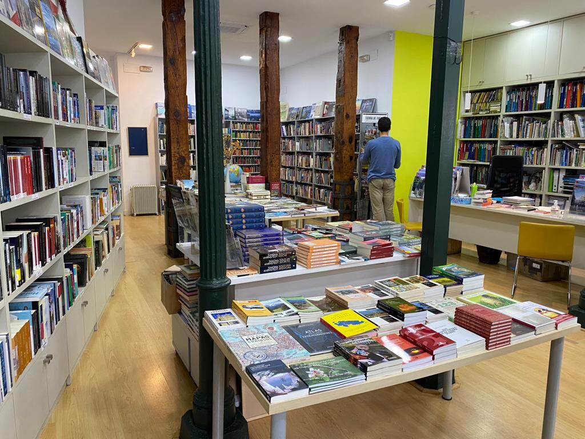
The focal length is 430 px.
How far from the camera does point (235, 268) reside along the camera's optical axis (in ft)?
8.03

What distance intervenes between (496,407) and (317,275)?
135 centimetres

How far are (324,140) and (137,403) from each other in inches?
275

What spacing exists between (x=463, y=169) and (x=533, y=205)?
3.01 ft

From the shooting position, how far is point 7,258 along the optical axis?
1.93 m

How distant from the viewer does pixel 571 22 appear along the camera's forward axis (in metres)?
6.41

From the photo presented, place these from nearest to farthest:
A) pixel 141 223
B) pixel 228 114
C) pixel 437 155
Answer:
1. pixel 437 155
2. pixel 141 223
3. pixel 228 114

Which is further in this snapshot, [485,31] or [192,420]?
[485,31]

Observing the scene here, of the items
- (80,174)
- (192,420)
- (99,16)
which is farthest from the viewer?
(99,16)

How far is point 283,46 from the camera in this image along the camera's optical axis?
340 inches

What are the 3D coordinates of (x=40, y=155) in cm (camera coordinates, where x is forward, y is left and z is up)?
(234, 137, 35)

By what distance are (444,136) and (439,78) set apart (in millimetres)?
344

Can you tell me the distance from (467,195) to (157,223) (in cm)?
596

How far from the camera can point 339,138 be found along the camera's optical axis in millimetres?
6836

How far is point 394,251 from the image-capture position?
2.88m

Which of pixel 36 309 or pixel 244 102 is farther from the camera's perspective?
pixel 244 102

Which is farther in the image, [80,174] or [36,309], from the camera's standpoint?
[80,174]

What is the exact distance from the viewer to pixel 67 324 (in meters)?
2.80

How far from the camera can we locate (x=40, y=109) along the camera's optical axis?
2410mm

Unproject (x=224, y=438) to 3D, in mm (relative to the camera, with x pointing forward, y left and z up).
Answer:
(2092, 329, -1061)

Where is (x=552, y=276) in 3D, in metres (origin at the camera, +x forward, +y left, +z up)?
(4.97, -3.00, -0.66)

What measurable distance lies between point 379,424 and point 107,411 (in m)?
1.58

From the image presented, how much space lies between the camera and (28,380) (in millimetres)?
2104
